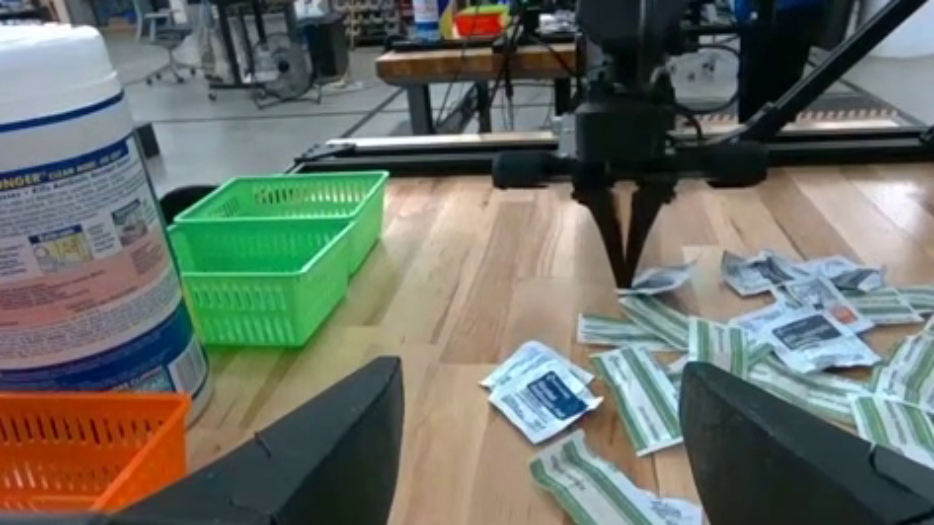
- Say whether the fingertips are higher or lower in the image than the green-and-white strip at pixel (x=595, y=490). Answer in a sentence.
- In the image, the fingertips appear higher than the green-and-white strip at pixel (x=595, y=490).
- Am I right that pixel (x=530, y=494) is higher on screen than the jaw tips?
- No.
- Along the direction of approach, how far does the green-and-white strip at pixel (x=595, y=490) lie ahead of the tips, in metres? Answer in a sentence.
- Measured along the approach axis, the fingertips are short of the green-and-white strip at pixel (x=595, y=490) by 0.156 metres.
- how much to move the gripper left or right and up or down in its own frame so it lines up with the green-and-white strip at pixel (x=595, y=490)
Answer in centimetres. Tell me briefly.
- Go 3.6 centimetres right and 13.9 centimetres down.
